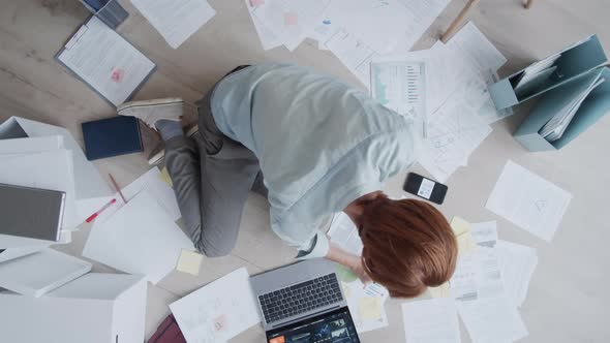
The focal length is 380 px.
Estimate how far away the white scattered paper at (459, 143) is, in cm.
128.9
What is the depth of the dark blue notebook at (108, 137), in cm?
121.7
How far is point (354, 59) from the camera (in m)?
1.302
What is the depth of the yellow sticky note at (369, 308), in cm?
122.9
